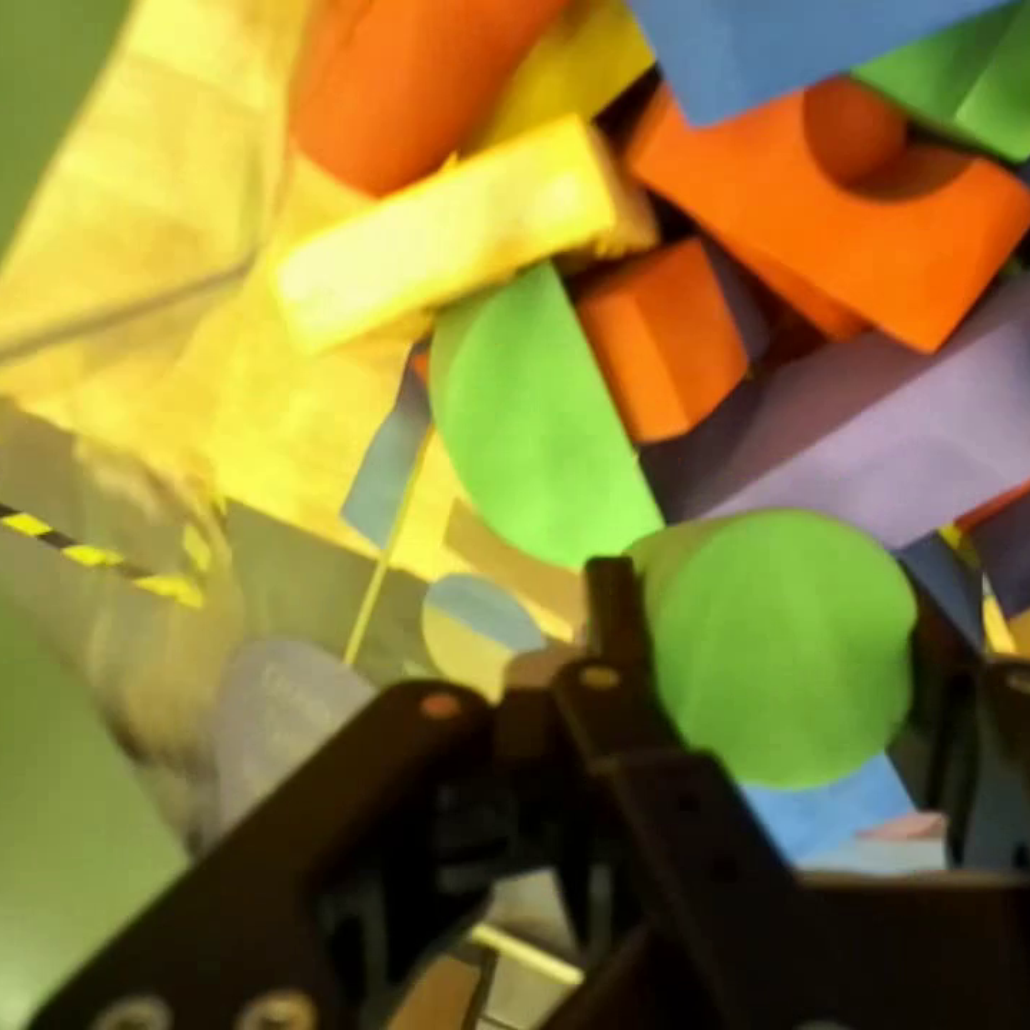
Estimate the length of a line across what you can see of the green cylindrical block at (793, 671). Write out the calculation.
Actual span ≈ 3.8 cm
Endpoints: (755, 512), (820, 784)
Apparent span = sqrt((820 - 755)^2 + (784 - 512)^2) = 280 px
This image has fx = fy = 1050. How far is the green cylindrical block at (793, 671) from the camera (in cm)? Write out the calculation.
Distance = focal length * actual span / apparent span = 1050 * 3.8 / 280 = 14.2 cm
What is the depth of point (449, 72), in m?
0.190
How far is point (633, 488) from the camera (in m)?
0.237
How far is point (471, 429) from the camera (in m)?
0.234
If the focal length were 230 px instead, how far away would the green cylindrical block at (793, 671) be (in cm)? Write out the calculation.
Distance = focal length * actual span / apparent span = 230 * 3.8 / 280 = 3.1 cm
